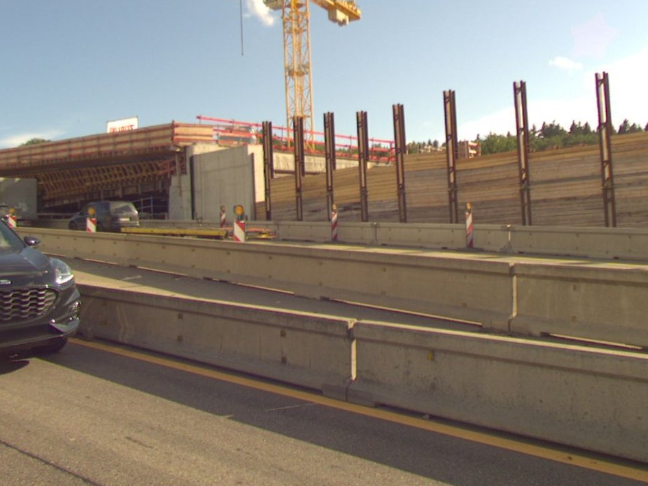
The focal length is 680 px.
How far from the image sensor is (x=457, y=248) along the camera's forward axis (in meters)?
22.1

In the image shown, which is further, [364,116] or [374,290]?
[364,116]

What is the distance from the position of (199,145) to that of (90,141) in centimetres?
881

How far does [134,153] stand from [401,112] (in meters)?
18.9

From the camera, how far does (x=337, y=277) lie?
10638 mm

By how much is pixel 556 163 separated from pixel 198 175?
2109 cm

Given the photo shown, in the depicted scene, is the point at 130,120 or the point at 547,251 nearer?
the point at 547,251

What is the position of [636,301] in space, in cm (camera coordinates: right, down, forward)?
(315, 58, 696)

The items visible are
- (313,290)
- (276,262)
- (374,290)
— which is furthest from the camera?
(276,262)

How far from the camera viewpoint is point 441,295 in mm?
8944

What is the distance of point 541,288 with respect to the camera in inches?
306

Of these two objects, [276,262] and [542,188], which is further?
[542,188]

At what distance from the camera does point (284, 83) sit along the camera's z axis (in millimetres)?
71492

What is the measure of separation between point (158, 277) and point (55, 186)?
40.2 metres

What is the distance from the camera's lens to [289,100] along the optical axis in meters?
70.7

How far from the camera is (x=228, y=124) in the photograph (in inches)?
1644

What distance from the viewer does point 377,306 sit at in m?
9.79

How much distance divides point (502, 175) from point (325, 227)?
716 cm

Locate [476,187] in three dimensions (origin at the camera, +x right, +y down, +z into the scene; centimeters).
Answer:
(601, -214, 2681)

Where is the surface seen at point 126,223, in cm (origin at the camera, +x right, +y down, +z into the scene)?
(-911, -86, 3155)

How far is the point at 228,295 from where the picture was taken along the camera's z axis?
11.9m

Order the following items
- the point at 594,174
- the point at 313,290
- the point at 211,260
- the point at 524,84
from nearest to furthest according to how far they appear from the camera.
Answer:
1. the point at 313,290
2. the point at 211,260
3. the point at 594,174
4. the point at 524,84

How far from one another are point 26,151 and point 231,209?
21.5 metres
